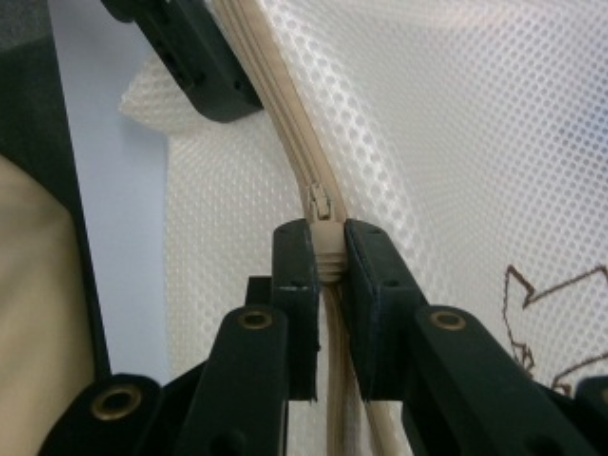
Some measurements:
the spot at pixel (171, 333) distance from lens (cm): 15.6
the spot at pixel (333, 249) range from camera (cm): 9.1
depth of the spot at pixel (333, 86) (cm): 10.0
